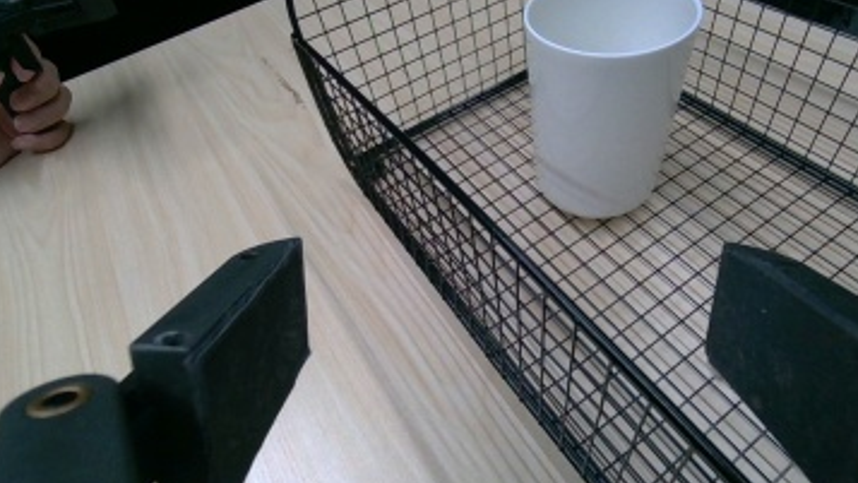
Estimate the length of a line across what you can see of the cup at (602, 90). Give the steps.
Physical size ≈ 6.5 cm
Endpoints: (530, 70), (673, 110)
Size in pixels = √((673 - 530)² + (110 - 70)²) = 148 px
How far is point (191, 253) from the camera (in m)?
0.316
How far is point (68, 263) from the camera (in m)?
0.326
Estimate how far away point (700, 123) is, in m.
0.330
